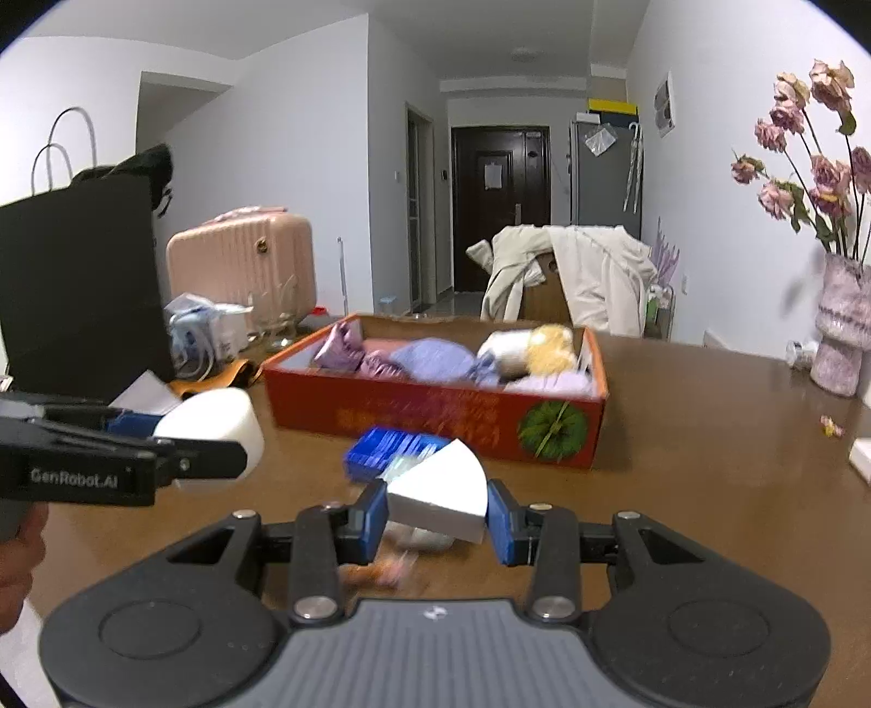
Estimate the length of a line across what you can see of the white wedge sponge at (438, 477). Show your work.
True span: about 3.2 cm
Edge pixels: (434, 531), (441, 449)
Span in pixels = sqrt((441 - 434)^2 + (531 - 449)^2) = 82 px
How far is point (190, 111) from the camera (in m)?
2.57
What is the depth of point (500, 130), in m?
3.97
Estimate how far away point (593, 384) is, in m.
0.34
